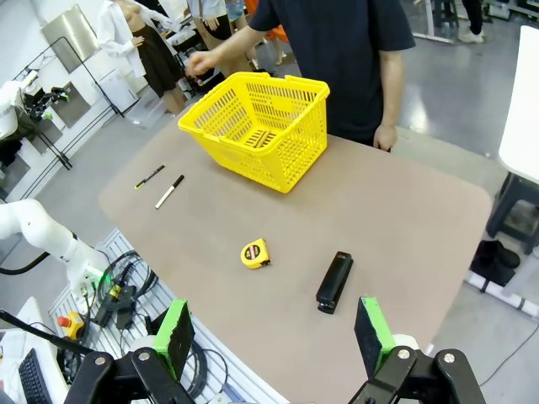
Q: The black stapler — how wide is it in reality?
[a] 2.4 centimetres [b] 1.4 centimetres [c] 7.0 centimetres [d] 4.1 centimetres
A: d
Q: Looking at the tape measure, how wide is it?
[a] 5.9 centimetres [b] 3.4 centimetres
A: a
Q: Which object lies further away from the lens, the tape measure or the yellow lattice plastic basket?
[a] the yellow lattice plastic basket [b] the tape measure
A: a
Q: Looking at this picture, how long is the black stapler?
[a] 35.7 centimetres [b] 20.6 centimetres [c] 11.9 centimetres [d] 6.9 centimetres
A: c
